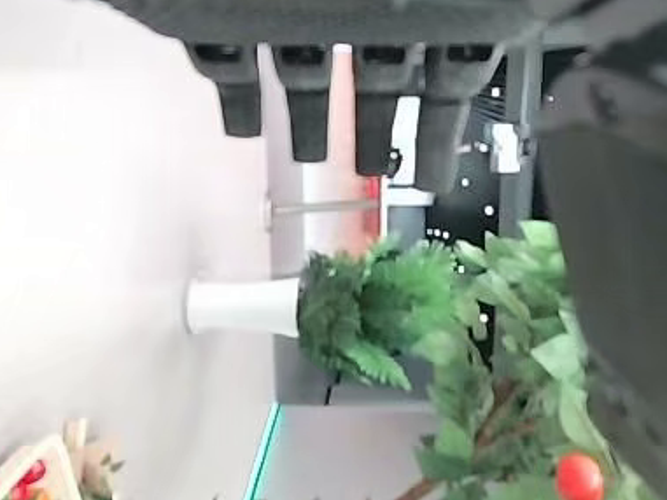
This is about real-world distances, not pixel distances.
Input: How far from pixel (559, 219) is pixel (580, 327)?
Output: 0.016 m.
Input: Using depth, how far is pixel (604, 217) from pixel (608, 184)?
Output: 0.005 m.
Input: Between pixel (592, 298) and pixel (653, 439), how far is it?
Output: 0.017 m.
